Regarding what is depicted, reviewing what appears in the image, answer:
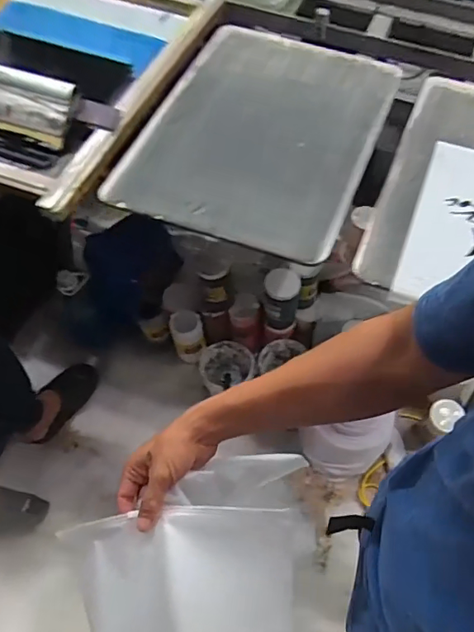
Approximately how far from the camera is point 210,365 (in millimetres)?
1512

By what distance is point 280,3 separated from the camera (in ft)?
3.892

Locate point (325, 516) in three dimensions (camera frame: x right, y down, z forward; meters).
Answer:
(0.240, 0.543, 1.264)

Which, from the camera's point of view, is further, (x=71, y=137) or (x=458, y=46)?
(x=458, y=46)

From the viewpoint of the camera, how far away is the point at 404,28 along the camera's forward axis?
46.43 inches

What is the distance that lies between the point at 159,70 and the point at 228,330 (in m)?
0.698

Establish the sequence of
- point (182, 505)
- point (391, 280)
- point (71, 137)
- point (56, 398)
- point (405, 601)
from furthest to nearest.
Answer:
1. point (56, 398)
2. point (71, 137)
3. point (391, 280)
4. point (182, 505)
5. point (405, 601)

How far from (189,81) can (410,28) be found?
0.533m

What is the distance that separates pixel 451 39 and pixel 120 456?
1.316m

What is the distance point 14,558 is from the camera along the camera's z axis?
123.8cm

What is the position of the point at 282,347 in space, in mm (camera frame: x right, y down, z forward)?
(138, 104, 1463)

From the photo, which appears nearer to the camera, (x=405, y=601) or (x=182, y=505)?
(x=405, y=601)

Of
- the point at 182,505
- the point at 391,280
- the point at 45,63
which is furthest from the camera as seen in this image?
the point at 45,63

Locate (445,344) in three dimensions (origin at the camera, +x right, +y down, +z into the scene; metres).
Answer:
(0.165, 0.024, 0.378)

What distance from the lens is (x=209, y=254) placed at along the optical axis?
143.5 centimetres

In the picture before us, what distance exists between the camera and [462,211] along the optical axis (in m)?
0.831

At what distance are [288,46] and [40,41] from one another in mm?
517

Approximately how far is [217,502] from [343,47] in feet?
3.199

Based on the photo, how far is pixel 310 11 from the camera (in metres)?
1.167

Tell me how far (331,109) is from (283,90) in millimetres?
104

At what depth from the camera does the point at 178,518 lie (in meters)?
0.511

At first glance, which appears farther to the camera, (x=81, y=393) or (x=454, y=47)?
(x=81, y=393)

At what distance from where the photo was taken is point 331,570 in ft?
3.974
